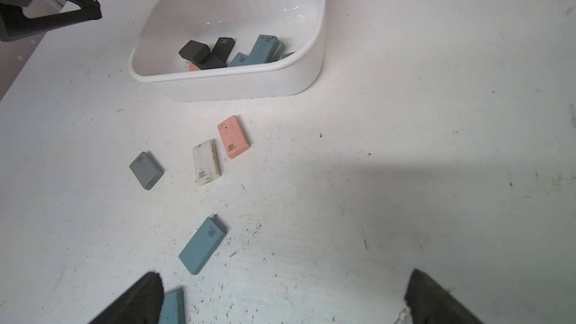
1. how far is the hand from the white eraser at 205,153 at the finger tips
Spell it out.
Twenty-two centimetres.
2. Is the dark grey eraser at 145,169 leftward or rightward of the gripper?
Left.
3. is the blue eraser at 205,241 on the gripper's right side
No.
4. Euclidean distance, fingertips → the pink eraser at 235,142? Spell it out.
Twenty centimetres.
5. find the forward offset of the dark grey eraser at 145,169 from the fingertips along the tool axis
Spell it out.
Twenty centimetres.
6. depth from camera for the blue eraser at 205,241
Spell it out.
Twenty-four centimetres.
